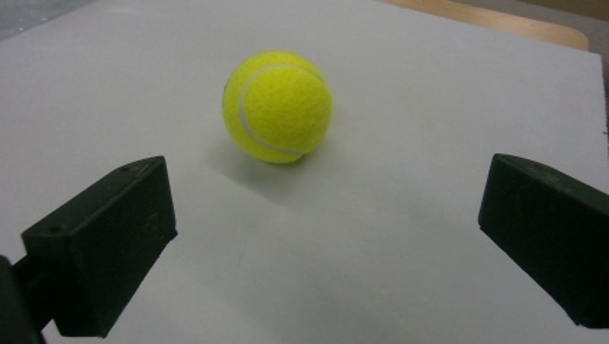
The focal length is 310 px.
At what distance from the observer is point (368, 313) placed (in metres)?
0.142

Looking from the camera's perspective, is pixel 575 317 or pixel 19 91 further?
pixel 19 91

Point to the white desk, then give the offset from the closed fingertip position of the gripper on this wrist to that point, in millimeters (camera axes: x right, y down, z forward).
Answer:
(431,92), offset (93, -70, 137)

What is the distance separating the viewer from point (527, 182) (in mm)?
73

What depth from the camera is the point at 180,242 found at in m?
0.165

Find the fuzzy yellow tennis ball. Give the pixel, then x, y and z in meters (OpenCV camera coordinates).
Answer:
(277, 106), at (-0.013, -0.033, 0.158)

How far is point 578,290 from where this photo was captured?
64mm

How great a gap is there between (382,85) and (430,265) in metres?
0.156

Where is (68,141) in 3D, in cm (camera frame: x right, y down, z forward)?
(-16.4, -2.1, 21.5)

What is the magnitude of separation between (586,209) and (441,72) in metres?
0.235

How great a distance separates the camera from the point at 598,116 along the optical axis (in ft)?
0.751

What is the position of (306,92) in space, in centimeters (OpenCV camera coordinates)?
(0.1, -4.1, 16.2)

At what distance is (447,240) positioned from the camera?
164mm

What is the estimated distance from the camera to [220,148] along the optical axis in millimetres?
210

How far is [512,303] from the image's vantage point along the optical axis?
143 mm

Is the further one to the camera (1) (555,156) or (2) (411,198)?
(1) (555,156)

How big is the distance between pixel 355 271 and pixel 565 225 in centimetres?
10.1

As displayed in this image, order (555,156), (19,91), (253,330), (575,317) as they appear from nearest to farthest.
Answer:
1. (575,317)
2. (253,330)
3. (555,156)
4. (19,91)

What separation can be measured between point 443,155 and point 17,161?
279mm
